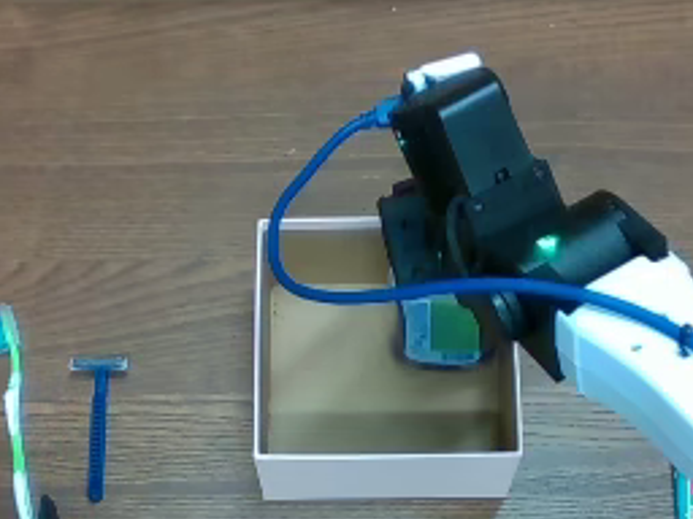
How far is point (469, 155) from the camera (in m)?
0.61
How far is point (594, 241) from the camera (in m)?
0.58
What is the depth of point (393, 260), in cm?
75.5
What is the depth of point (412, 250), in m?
0.76
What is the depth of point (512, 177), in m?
0.62
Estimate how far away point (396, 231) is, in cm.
75.0
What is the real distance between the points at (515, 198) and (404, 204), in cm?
12.9
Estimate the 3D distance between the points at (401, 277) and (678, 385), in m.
0.27
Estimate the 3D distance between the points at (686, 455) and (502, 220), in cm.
16.4
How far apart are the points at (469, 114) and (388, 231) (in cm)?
14.8
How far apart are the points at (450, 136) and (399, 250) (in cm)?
14.8
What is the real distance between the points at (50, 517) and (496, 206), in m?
0.32
